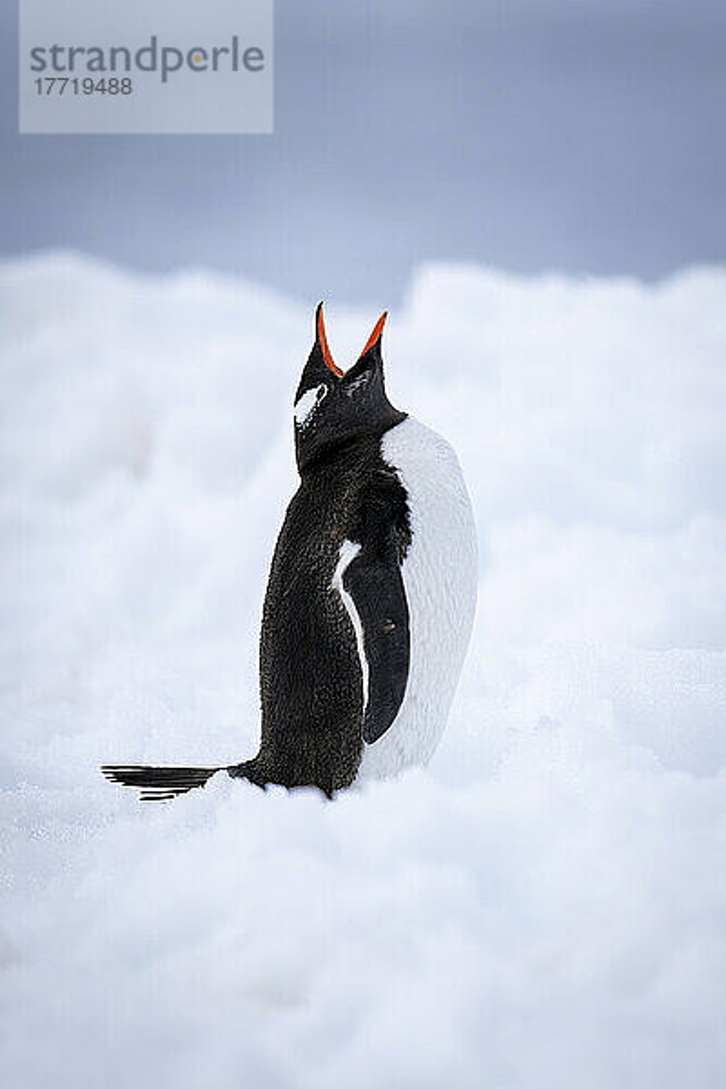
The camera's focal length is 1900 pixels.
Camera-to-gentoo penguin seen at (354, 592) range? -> about 252 centimetres
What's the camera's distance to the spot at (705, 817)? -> about 242 centimetres
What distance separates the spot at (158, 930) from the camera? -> about 228 centimetres
